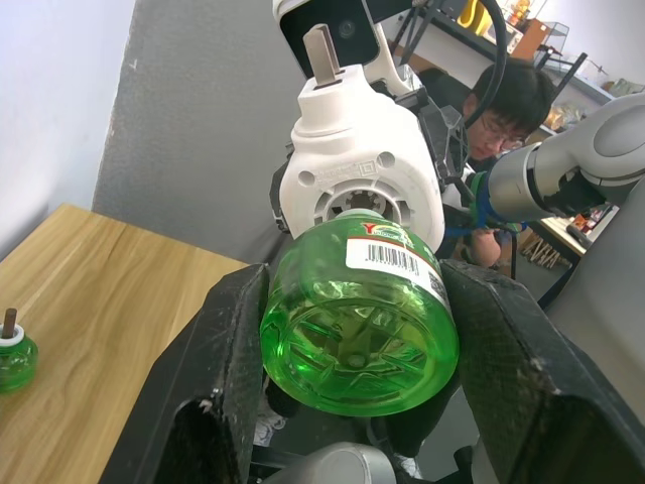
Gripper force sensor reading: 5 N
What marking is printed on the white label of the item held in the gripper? a barcode
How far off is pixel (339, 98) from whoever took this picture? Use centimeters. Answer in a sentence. In this image, the depth of pixel (339, 98) is roughly 12.0 cm.
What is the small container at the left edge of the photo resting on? a wooden table
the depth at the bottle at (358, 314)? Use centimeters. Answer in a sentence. The range from the camera to the bottle at (358, 314) is 8.1 cm.
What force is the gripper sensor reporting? The gripper force sensor reports 5 N.
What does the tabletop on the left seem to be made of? light-coloured wood
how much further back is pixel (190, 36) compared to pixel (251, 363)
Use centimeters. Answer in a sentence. Taking pixel (251, 363) as the reference, pixel (190, 36) is farther away by 57.5 cm.
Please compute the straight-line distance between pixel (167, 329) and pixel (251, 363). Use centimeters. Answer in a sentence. Pixel (167, 329) and pixel (251, 363) sit about 41.8 cm from each other.
